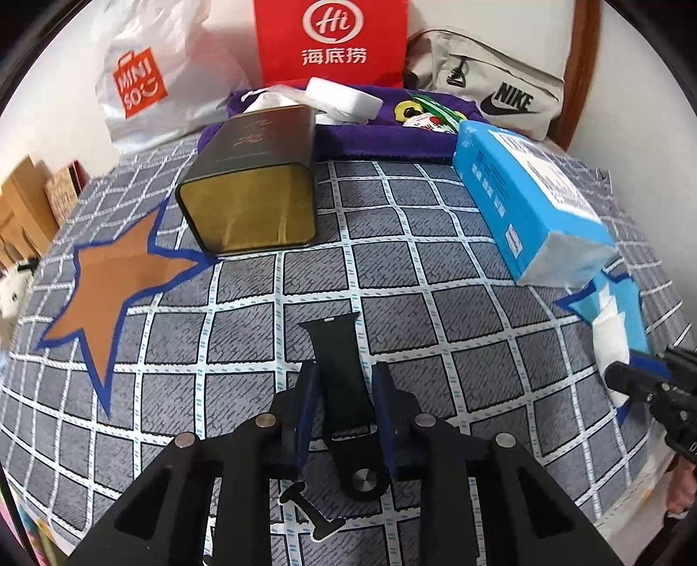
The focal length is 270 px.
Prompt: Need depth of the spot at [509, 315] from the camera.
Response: 14.1cm

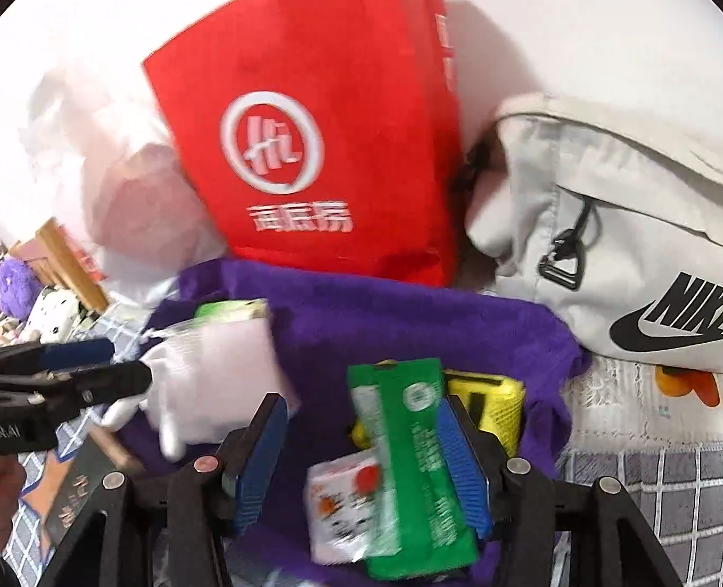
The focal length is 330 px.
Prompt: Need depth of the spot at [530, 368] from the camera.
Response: 18.7cm

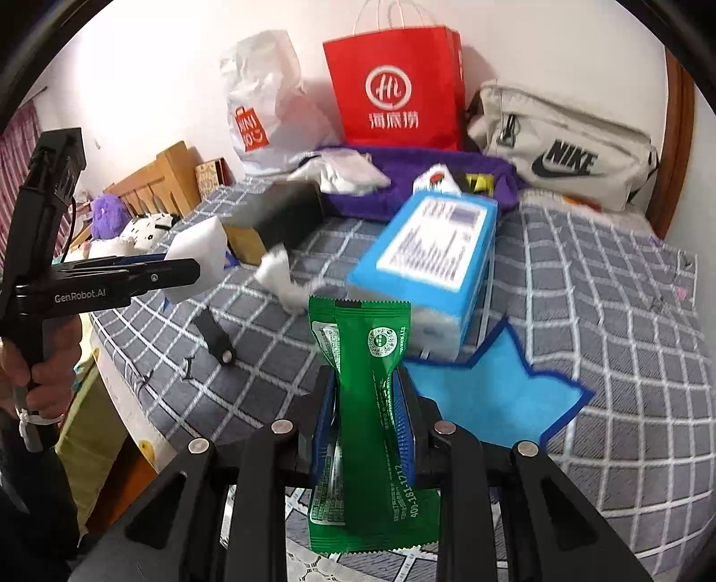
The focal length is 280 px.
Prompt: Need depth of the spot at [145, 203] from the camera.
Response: 108.3cm

